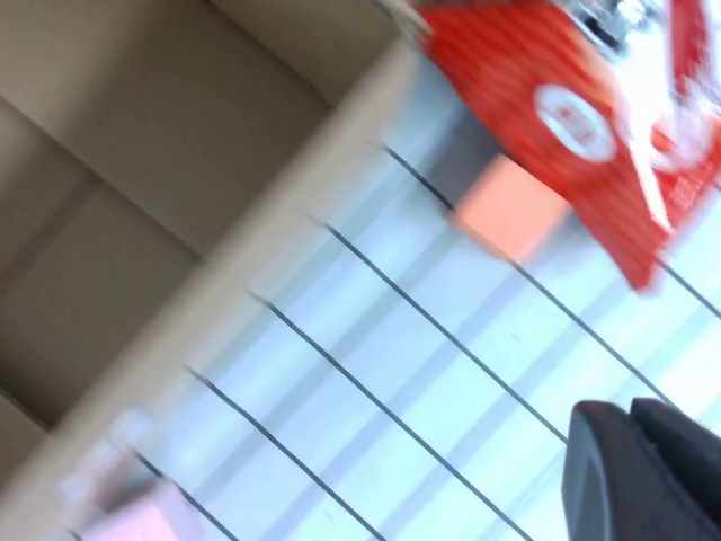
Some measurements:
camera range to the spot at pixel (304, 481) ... 339 mm
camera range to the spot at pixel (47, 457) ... 187 mm
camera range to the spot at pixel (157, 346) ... 195 mm
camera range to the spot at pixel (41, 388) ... 339 mm
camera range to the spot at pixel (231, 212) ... 337 mm
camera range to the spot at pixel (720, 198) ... 339 mm
